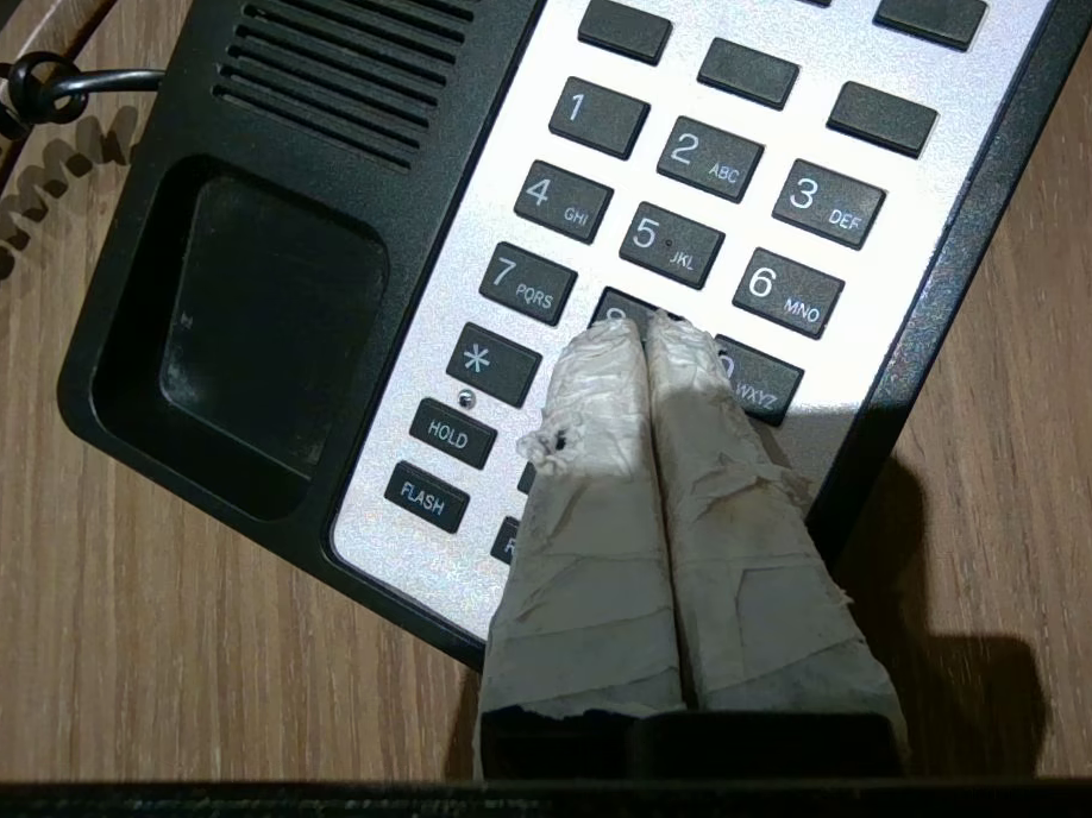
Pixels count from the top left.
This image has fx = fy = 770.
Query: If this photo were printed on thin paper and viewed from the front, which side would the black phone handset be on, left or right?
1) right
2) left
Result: 2
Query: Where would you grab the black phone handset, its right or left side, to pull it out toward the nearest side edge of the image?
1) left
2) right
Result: 1
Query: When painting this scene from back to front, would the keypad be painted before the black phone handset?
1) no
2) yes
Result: 1
